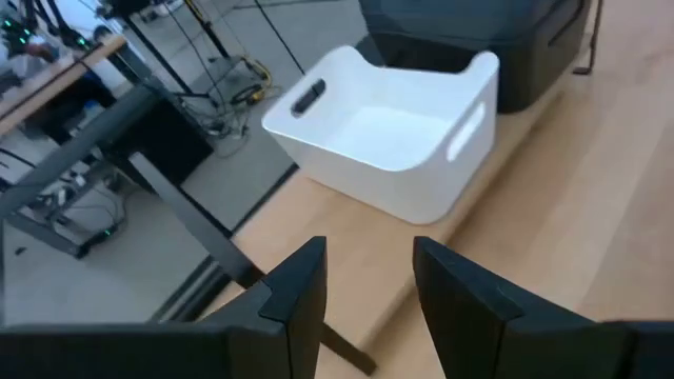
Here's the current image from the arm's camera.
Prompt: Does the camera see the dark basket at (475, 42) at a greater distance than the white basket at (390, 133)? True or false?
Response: false

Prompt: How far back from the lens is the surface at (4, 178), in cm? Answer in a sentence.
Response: The z-distance from the camera to the surface at (4, 178) is 267.7cm.

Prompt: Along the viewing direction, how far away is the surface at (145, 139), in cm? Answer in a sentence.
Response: The depth of the surface at (145, 139) is 262.7cm.

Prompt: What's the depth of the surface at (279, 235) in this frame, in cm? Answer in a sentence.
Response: From the lens, the surface at (279, 235) is about 37.2cm away.

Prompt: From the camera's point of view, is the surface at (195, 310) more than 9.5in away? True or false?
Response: true

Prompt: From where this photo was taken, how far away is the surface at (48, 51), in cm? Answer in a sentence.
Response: The surface at (48, 51) lies at roughly 260.3cm from the camera.

